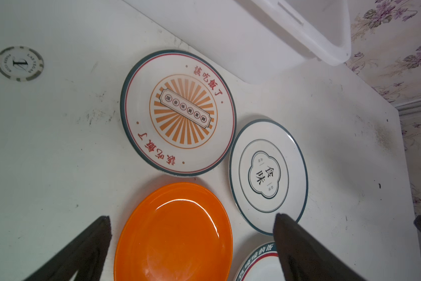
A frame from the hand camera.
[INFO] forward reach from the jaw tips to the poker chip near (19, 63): 0.15 metres
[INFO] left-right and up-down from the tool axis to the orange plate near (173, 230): left: 0.02 metres and down: 0.12 metres
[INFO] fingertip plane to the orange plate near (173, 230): 0.08 metres
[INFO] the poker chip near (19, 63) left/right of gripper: left
